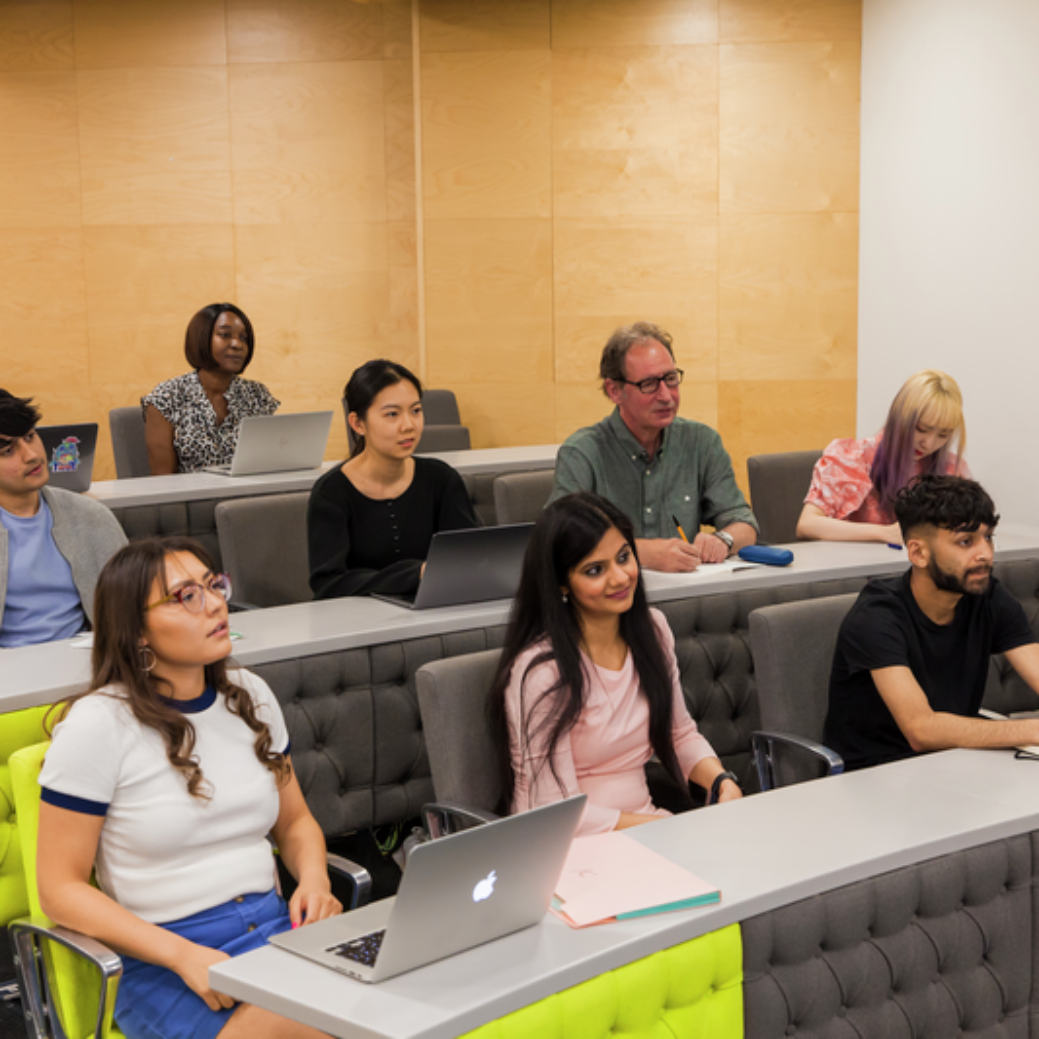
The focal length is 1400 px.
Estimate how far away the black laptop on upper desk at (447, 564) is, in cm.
315.4
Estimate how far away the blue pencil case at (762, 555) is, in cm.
353.3
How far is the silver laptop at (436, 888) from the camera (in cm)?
171.6
